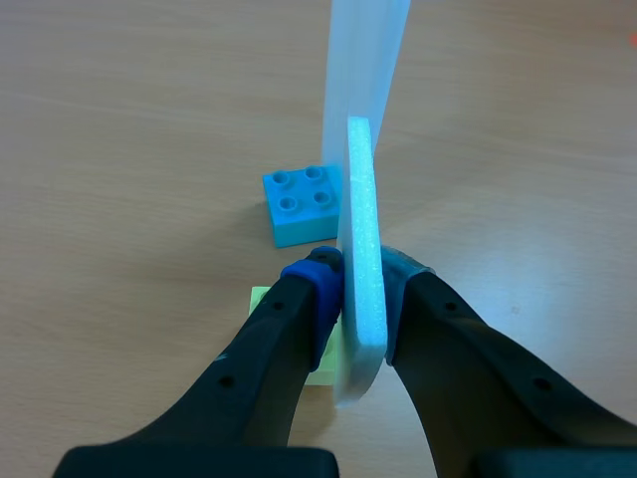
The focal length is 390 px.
Estimate the distance from the camera to the blue brick at column 301, row 202.
Answer:
17.7 centimetres.
In three-dimensional space, how far apart are the surface at column 48, row 373 and the surface at column 586, row 174?
Answer:
29.3 centimetres.
how far away is the white card at column 363, row 229 from the camera in this shot
Answer:
12.6 centimetres.
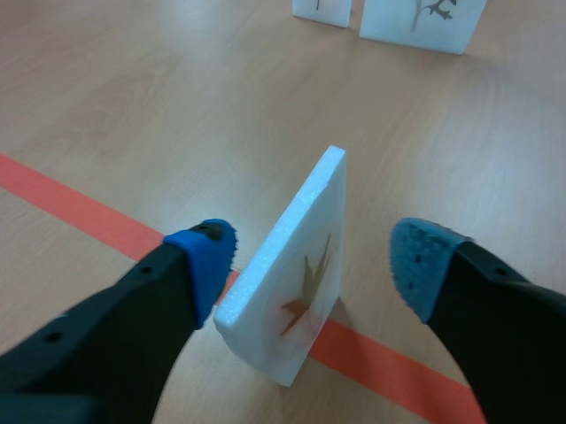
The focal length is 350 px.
Estimate the distance from the camera to the upright white foam leaf card at column 295, row 291.
Answer:
10.4 centimetres.
In three-dimensional space, how far apart are the upright white foam leaf card at column 295, row 291 and the surface at column 362, row 325?
Answer:
6.6 centimetres.
how far away is the surface at column 484, row 335 from the camera in this shot
Answer:
8.9 centimetres.
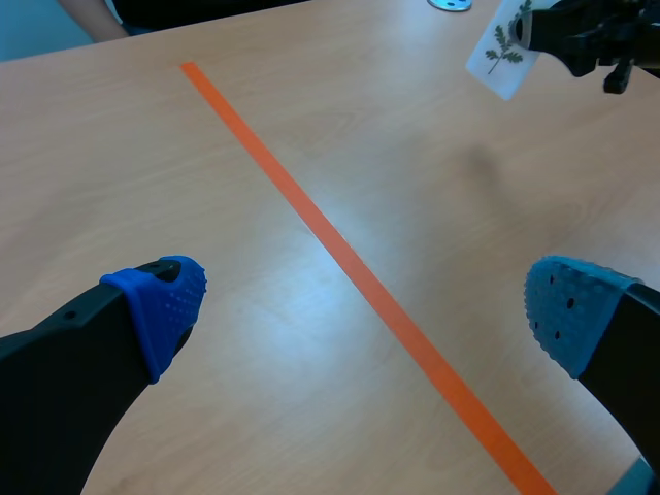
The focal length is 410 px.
Estimate the distance from the camera to the white card at column 501, row 52.
Answer:
39.6 centimetres.
In three-dimensional space, how far apart are the surface at column 77, row 290 and the white card at column 501, row 52?
Answer:
43.7 centimetres.
how far away is the surface at column 537, row 23 from the camera in this shot
Answer:
34.8 centimetres.
